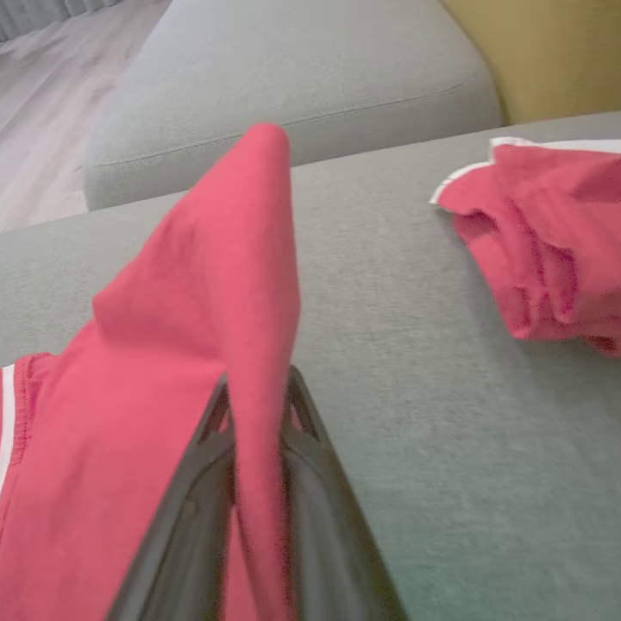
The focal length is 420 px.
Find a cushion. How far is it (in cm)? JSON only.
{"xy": [360, 72], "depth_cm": 51.8}
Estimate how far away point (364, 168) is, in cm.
35.6
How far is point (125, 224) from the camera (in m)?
0.38
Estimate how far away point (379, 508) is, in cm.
18.0
